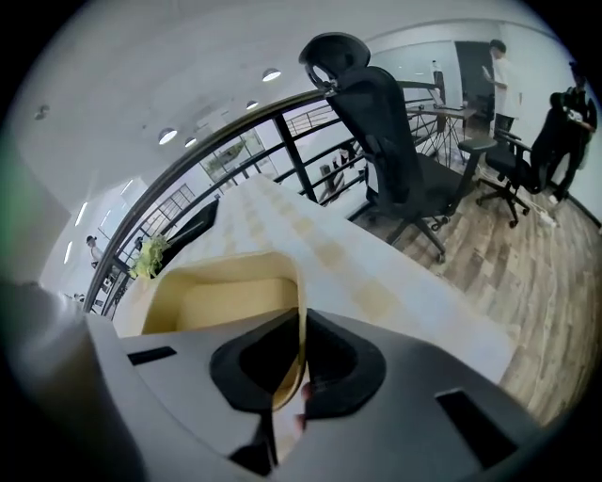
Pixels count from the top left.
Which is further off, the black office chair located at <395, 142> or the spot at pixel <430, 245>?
the spot at pixel <430, 245>
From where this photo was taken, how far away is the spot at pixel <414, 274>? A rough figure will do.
117 mm
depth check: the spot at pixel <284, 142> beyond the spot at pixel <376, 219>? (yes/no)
no
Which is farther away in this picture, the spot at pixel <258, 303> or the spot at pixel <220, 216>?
the spot at pixel <220, 216>
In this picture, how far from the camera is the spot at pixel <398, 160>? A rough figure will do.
449 mm
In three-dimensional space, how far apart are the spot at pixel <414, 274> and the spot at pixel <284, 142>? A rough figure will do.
919 mm
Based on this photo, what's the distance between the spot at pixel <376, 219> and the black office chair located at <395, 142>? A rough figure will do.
858 mm
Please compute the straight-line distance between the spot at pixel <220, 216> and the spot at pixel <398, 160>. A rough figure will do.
670 mm
